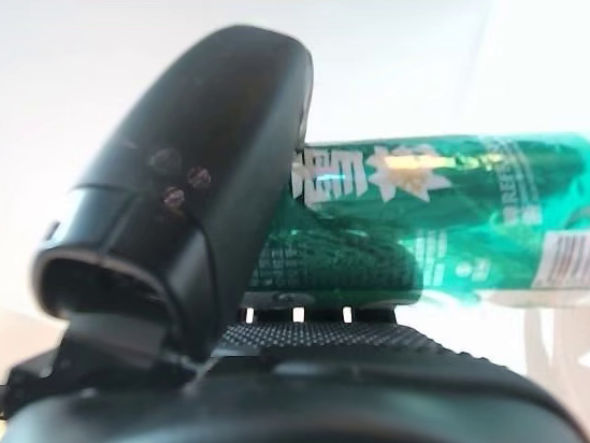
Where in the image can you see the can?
(445, 224)

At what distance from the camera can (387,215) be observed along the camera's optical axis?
0.08m

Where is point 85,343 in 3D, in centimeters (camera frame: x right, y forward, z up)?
(-3.4, 5.1, -2.0)

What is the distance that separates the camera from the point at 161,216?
53 mm

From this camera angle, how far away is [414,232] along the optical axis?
84 millimetres

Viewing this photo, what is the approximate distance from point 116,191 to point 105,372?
1.16 inches

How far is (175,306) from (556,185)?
0.10 meters

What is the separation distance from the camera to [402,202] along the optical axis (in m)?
0.08

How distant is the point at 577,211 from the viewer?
0.286 feet

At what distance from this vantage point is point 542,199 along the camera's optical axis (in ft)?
0.28

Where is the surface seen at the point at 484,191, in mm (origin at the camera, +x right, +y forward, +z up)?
(49, 87, 8)

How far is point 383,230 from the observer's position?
83mm

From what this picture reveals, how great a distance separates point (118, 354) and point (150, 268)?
0.01 metres

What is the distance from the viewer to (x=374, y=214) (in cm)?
8.2
